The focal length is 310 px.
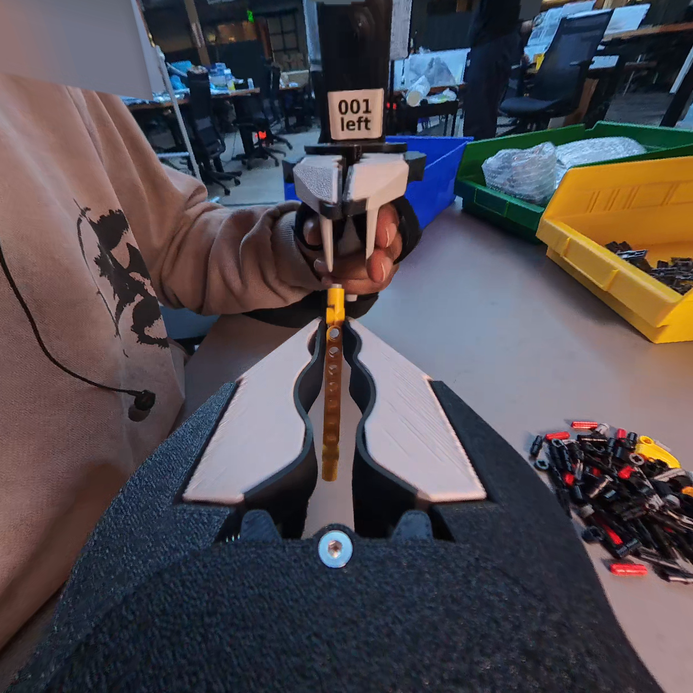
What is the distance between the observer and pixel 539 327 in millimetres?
317

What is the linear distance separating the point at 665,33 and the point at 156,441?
371.1 centimetres

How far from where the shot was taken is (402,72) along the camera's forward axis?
2379 millimetres

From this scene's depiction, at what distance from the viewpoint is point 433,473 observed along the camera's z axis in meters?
0.07

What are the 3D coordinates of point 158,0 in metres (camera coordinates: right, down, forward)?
(-2.897, -5.329, 4.720)

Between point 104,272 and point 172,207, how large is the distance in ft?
0.45

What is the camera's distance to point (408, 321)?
1.108 feet

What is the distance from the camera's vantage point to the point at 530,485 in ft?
0.22

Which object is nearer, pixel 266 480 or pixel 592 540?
pixel 266 480

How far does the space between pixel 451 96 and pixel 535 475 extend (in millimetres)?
2783

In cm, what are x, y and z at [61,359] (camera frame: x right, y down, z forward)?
(-16.1, 0.7, 16.8)

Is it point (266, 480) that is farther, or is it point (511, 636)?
point (266, 480)

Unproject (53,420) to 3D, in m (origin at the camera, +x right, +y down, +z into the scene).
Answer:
(-0.157, 0.040, 0.160)

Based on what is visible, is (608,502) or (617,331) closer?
(608,502)

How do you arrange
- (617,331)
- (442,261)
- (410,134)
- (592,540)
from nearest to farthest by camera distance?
1. (592,540)
2. (617,331)
3. (442,261)
4. (410,134)

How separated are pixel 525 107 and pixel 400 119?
4.866ft

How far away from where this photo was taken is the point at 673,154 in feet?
1.36

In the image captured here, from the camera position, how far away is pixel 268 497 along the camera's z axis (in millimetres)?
64

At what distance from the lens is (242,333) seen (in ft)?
1.12

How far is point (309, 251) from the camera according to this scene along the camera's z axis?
0.870 feet

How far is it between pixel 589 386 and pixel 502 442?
242mm

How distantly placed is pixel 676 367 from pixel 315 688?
14.35 inches

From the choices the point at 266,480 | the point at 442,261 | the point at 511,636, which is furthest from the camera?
the point at 442,261
